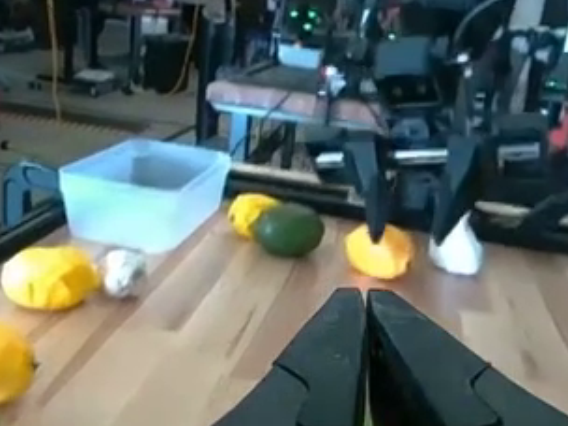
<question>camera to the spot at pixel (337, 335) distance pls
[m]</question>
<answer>approximately 0.083 meters</answer>
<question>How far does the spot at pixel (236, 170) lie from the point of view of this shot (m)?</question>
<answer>approximately 0.851 meters</answer>
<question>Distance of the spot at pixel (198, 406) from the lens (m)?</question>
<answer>approximately 0.385 meters</answer>
